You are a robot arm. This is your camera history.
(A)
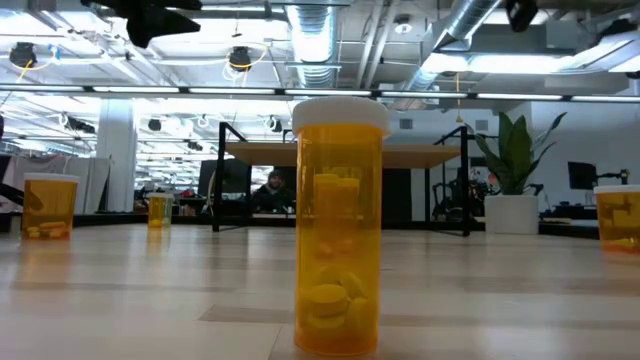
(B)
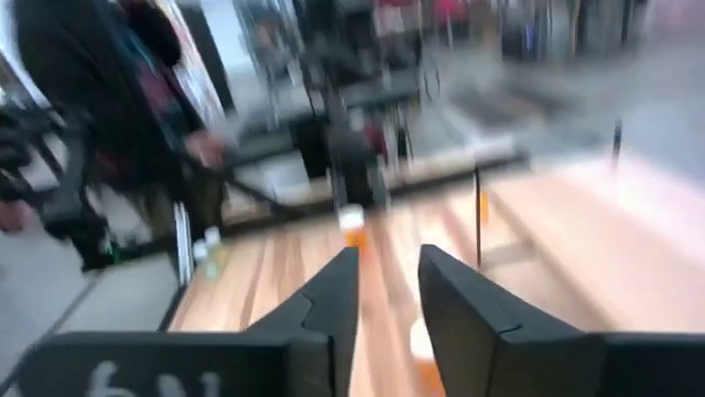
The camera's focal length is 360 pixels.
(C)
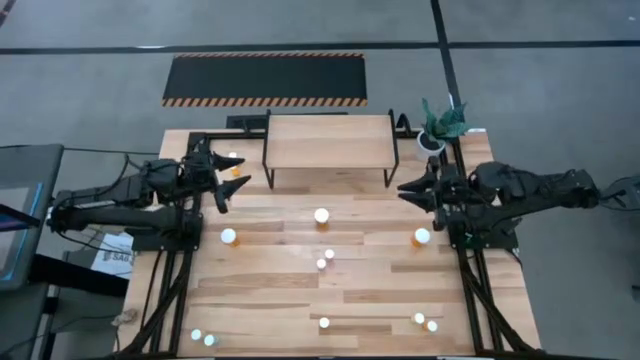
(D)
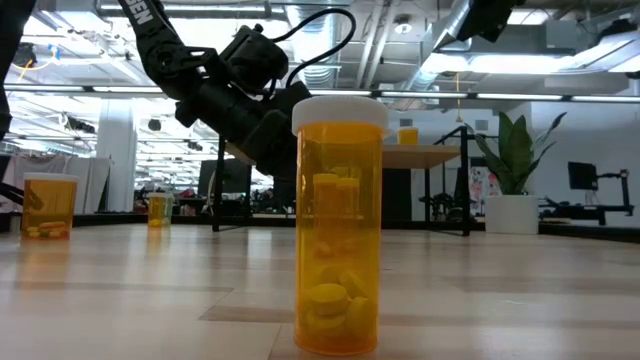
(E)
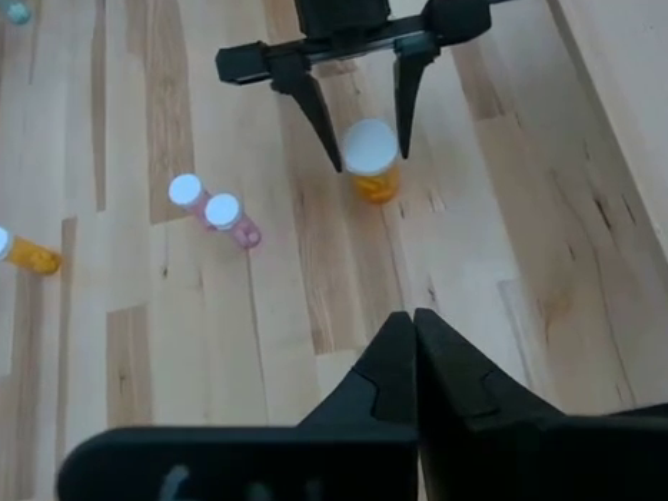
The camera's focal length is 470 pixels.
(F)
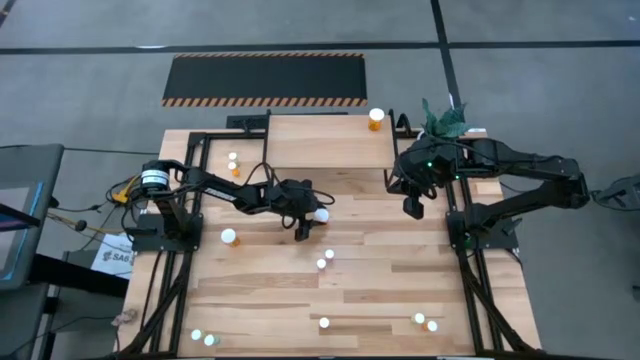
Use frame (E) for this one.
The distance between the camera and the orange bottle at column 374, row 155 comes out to 13.6 inches.
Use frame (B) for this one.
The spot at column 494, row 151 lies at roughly 33.1 inches from the camera.
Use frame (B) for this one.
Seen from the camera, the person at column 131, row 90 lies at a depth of 27.3 inches.
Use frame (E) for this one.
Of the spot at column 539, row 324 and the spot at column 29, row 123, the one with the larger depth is the spot at column 29, row 123.
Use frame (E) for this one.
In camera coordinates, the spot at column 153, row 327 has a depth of 15.9 inches.
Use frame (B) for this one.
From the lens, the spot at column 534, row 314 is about 2.6 inches away.
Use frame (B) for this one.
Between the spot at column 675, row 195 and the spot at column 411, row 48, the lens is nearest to the spot at column 675, row 195.
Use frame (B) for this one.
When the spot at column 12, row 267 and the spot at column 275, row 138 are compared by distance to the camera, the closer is the spot at column 275, row 138.
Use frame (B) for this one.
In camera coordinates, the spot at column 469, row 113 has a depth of 116.9 inches.
